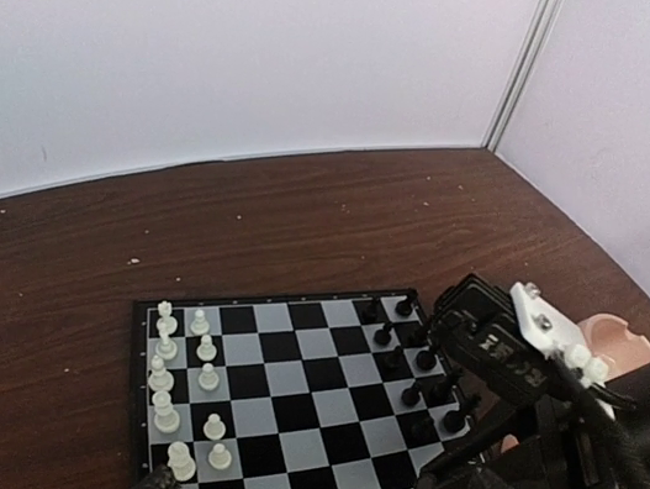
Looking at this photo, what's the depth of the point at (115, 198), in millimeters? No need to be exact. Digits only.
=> 473
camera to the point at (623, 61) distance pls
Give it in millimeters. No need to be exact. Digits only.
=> 596
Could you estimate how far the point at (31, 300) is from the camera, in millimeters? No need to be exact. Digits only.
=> 332
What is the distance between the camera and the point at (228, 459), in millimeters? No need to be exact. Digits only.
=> 253
